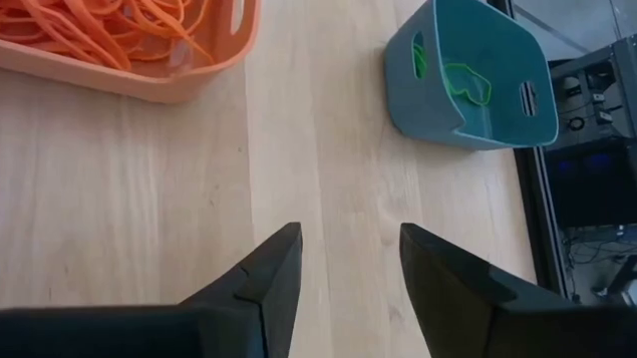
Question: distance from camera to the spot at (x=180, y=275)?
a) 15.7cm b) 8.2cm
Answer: a

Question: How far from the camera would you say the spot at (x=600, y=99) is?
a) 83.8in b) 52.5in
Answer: a

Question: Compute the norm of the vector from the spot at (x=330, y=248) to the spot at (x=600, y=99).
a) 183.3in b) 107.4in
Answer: b

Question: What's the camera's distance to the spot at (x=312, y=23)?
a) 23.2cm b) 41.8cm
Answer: a

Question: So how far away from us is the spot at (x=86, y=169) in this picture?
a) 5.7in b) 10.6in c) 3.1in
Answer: a

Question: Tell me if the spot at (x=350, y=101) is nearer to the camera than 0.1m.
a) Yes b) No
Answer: b

